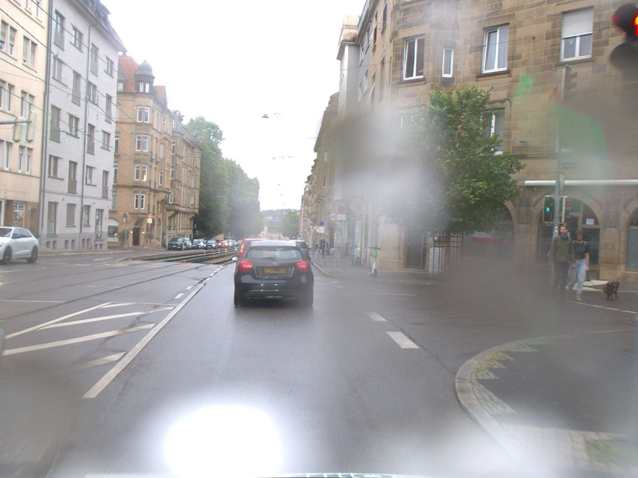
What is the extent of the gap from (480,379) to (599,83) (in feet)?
71.1

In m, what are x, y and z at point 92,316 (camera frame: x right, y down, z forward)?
(-4.14, 1.35, 11.69)

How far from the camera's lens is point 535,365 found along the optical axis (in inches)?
287

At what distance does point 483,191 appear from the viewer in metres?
22.1

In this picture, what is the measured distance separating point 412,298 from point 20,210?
1435 inches

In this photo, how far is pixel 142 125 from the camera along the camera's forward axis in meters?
79.3

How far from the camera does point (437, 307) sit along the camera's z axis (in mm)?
13812

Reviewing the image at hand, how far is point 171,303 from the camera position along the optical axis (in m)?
14.2

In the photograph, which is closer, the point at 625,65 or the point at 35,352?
the point at 625,65

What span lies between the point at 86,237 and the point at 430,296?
155ft

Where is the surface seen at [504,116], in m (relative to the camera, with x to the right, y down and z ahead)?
(8.14, -5.12, 28.46)

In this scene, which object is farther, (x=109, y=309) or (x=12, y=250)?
(x=12, y=250)

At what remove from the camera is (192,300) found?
15202mm

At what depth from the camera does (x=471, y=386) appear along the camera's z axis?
6.39 m

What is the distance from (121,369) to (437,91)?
19.5 meters

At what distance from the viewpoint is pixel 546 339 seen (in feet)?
29.8

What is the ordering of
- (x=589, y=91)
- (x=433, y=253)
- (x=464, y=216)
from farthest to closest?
1. (x=433, y=253)
2. (x=589, y=91)
3. (x=464, y=216)

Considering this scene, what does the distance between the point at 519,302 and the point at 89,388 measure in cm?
1090

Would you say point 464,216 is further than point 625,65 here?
Yes

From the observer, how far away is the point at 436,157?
25.9 meters

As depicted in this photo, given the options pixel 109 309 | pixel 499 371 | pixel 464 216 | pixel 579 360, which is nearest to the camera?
pixel 499 371

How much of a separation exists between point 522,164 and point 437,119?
3.48m

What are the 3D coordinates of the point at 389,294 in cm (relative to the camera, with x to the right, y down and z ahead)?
(191, 143, 1747)
